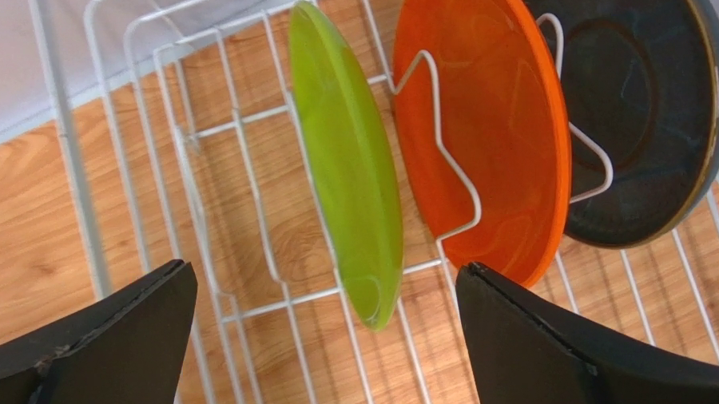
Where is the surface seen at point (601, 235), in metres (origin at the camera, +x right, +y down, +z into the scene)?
(0.111, 0.016, 0.244)

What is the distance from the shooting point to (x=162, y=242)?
313 mm

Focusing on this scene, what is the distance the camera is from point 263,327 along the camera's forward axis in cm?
30.7

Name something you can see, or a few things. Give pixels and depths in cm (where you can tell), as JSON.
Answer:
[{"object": "dark grey-teal plate", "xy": [646, 95], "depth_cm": 21.6}, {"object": "lime green plate", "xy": [347, 167]}, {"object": "white wire dish rack", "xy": [69, 136]}, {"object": "orange plate", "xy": [490, 107], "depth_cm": 22.1}]

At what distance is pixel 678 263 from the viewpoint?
30.4 cm

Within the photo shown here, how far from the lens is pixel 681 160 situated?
0.669 ft

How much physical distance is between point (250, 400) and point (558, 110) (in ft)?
0.779

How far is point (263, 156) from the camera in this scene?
316 mm

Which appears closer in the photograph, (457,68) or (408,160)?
(457,68)

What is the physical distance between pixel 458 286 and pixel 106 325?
0.095m

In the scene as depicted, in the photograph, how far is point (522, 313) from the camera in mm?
101

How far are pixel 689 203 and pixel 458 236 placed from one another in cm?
9.7

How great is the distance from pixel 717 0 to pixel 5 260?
1.506 feet

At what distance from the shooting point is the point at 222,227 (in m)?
0.313

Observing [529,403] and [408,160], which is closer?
[529,403]

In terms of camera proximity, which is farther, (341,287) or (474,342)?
(341,287)

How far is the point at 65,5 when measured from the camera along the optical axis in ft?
0.837

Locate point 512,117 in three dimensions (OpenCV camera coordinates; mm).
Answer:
(59, -33, 207)
